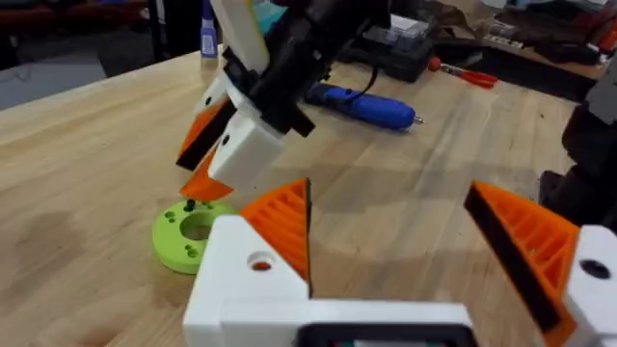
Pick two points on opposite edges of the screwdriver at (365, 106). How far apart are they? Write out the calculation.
Actual size: about 4.5 cm
Edge pixels: (362, 121), (369, 95)
Size in the image = sqrt((369 - 362)^2 + (121 - 95)^2) = 27 px
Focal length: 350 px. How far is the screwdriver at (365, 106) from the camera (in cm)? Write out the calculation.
Distance from the camera = focal length * actual size / size in the image = 350 * 4.5 / 27 = 58.3 cm
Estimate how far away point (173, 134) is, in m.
0.510
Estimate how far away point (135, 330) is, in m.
0.282
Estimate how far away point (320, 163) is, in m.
0.499
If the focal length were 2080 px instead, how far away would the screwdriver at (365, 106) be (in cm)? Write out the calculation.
Distance from the camera = focal length * actual size / size in the image = 2080 * 4.5 / 27 = 346.7 cm
